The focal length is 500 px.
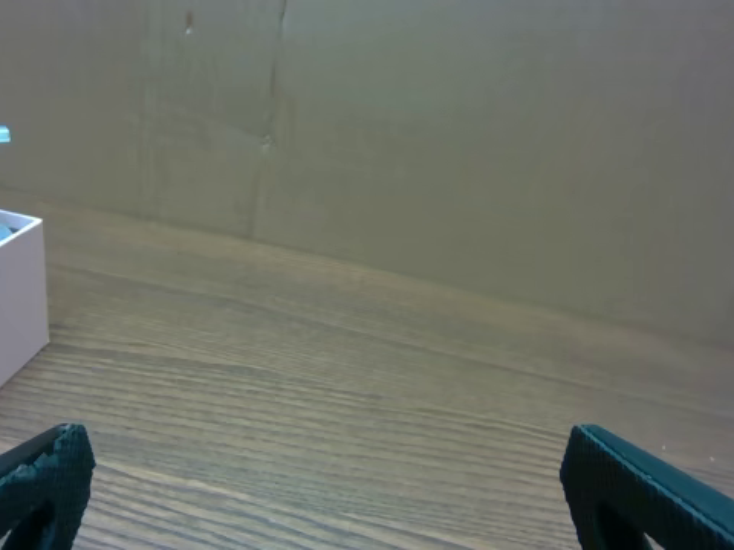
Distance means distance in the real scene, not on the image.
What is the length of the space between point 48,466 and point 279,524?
0.768 ft

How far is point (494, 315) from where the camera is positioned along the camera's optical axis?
60.0 cm

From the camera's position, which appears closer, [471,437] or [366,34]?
[471,437]

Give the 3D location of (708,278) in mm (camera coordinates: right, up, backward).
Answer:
(415, -5, -644)

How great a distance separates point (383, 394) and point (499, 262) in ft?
0.950

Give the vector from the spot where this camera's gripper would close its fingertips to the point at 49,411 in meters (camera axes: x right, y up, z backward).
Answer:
(-0.200, -0.056, -0.213)

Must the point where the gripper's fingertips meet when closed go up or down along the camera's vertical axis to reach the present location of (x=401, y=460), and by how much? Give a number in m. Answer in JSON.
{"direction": "down", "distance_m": 0.097}

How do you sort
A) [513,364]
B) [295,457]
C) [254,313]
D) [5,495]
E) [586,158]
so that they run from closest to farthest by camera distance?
[5,495], [295,457], [254,313], [513,364], [586,158]

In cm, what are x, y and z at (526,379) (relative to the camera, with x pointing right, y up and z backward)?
(15.2, -10.0, -49.1)

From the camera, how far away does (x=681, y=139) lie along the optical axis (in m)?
0.571

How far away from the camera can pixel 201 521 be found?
0.888 ft

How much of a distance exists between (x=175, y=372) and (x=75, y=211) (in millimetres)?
330

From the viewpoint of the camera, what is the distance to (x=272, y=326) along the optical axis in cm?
46.3

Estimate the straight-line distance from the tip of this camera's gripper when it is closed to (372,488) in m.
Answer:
0.254

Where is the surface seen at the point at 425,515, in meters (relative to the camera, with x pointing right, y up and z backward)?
(0.037, -0.152, -0.318)

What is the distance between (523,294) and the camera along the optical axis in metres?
0.655

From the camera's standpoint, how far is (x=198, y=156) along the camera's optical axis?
1.892 feet

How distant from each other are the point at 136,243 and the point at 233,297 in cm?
14.8

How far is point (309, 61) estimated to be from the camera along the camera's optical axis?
53.2 cm

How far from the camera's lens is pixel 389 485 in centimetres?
33.1

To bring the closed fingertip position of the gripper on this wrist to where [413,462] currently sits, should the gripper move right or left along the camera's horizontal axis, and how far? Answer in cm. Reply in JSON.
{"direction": "right", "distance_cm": 4.2}

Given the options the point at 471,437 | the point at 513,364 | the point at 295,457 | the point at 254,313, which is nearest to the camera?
the point at 295,457

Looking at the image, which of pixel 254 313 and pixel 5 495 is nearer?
pixel 5 495

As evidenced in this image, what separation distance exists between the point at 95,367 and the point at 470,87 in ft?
1.501

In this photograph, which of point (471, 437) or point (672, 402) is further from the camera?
point (672, 402)

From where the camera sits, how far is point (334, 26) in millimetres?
518

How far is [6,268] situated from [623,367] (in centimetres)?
58.1
